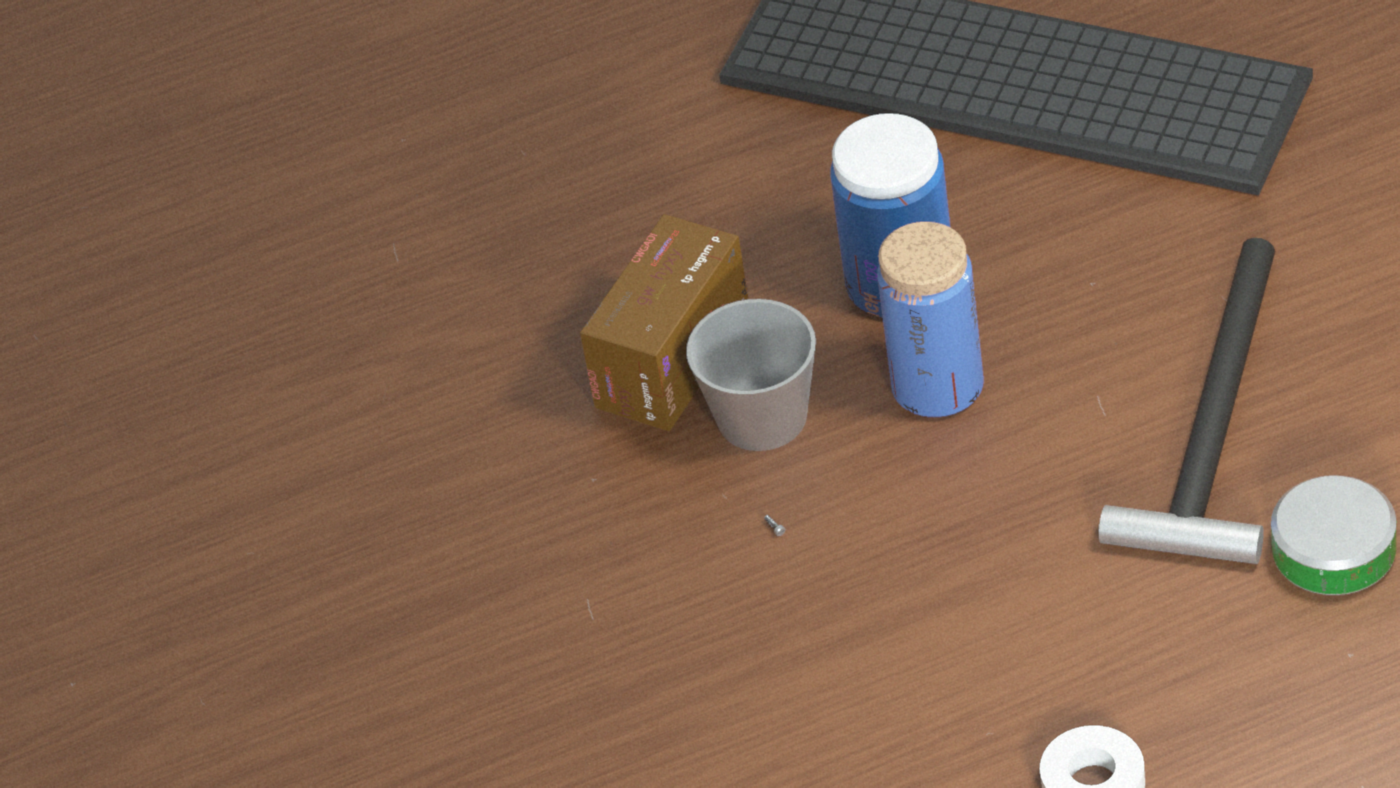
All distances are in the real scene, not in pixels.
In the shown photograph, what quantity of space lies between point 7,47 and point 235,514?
22.10 inches

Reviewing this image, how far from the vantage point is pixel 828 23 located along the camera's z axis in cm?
364.5

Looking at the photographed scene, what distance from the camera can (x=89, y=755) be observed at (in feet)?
10.688

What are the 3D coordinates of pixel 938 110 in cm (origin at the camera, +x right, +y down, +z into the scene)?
(18.1, -21.5, 357.0)

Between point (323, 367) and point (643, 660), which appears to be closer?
point (643, 660)

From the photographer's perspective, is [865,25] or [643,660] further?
[865,25]

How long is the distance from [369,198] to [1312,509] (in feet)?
2.617

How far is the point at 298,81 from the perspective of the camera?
3.695 meters

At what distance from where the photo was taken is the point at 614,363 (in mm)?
3370

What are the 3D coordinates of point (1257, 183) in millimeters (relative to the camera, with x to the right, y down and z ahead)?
(411, -155, 3480)

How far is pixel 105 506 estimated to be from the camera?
3.414 m

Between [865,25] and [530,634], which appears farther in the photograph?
[865,25]

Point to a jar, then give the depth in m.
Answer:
[882,193], 3.350 m

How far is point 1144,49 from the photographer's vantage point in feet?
11.760

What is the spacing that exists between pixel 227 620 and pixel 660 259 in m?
0.406

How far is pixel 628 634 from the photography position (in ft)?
10.744

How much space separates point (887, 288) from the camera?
10.819 feet

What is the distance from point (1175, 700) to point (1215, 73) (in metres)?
0.591

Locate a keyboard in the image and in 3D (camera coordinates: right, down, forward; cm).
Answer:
(1030,83), at (25.1, -23.6, 357.8)
